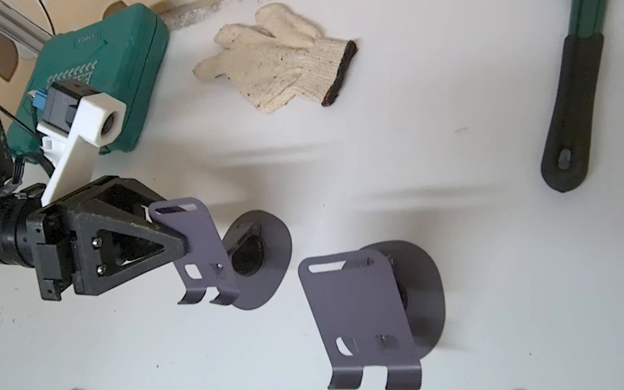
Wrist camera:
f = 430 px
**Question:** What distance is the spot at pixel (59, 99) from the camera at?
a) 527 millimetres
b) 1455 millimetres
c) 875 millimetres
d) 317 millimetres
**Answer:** d

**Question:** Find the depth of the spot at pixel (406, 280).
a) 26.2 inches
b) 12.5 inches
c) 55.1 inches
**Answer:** b

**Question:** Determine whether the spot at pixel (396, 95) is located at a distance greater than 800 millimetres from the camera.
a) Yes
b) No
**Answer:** b

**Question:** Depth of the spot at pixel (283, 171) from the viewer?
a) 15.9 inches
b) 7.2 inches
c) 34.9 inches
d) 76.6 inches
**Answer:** a

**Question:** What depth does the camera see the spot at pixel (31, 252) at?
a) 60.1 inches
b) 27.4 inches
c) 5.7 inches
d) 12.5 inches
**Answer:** d

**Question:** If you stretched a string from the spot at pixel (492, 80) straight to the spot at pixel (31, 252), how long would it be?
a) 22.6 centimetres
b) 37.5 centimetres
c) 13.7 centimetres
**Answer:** b

